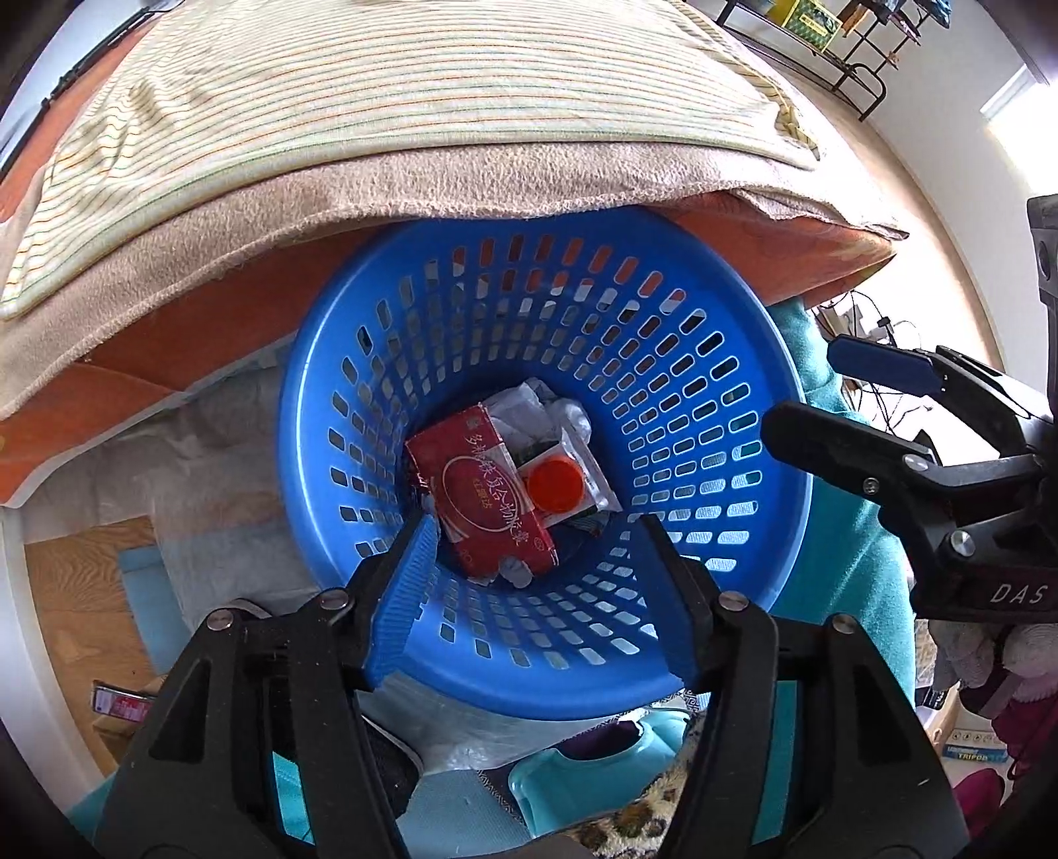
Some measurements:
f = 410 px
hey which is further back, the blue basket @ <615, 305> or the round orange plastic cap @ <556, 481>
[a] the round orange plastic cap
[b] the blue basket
[a] the round orange plastic cap
